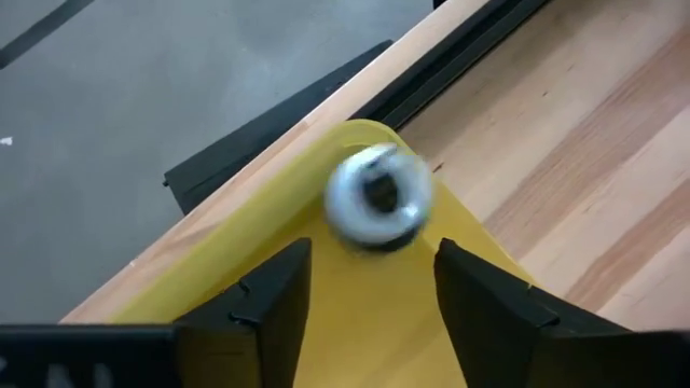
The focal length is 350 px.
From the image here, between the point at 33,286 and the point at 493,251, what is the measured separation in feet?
4.490

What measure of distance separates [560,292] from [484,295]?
137mm

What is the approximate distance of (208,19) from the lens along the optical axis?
117.4cm

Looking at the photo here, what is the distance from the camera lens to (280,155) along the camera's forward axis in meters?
0.196

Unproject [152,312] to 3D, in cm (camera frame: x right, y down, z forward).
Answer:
(-9.8, 5.7, 17.3)

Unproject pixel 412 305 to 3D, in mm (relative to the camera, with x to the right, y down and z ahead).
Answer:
(34, 58, 187)

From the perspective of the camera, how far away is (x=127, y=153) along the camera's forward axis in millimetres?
1105

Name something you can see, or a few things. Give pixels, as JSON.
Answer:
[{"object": "small food coloring bottle", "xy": [376, 198]}]

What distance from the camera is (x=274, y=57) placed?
113.3 centimetres

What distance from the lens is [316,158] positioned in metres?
0.174

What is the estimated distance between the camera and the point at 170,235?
191 millimetres

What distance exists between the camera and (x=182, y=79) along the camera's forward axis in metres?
1.139

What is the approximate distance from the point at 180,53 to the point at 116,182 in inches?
18.55

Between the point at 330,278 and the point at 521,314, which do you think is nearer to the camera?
the point at 521,314

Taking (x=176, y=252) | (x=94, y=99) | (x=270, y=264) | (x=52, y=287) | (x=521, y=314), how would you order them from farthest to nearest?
1. (x=94, y=99)
2. (x=52, y=287)
3. (x=176, y=252)
4. (x=270, y=264)
5. (x=521, y=314)

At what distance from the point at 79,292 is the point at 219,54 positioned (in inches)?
33.82

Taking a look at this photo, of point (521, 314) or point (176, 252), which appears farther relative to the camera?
point (176, 252)

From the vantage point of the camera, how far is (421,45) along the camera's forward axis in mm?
204
